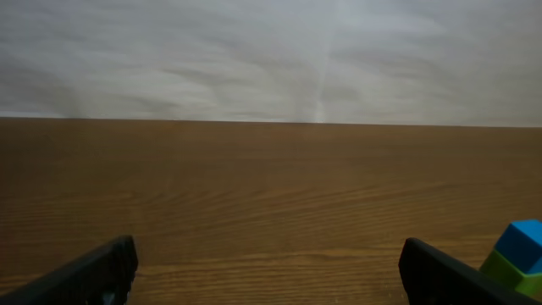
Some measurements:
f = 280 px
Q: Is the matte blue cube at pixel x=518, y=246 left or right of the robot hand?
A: Right.
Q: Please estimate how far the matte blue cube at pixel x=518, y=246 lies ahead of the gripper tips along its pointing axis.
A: Approx. 99 mm.
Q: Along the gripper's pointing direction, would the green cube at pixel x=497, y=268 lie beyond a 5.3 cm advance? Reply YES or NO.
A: YES.
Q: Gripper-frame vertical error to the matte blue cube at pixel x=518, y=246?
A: 85 mm down.
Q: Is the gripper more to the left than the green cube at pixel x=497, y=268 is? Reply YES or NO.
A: YES.
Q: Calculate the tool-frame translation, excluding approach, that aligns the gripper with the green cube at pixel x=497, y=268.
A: 185 mm right; 110 mm down.
